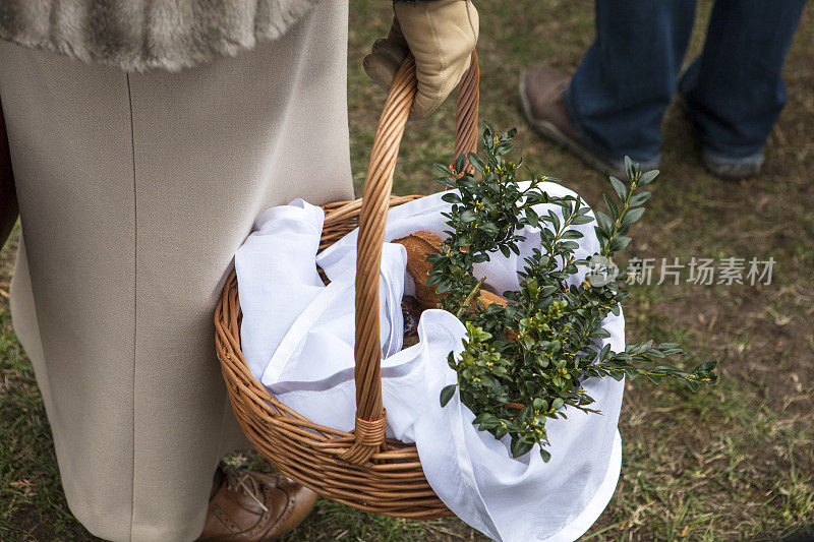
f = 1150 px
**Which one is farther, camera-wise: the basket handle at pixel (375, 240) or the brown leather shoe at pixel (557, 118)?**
the brown leather shoe

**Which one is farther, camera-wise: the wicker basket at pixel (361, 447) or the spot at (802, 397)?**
the spot at (802, 397)

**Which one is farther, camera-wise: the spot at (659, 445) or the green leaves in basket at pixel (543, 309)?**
the spot at (659, 445)

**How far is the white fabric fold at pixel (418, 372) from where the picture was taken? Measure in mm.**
~945 mm

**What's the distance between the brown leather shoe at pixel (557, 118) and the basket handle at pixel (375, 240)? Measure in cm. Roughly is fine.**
~109 cm

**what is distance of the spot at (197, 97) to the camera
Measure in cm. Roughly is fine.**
~93 cm

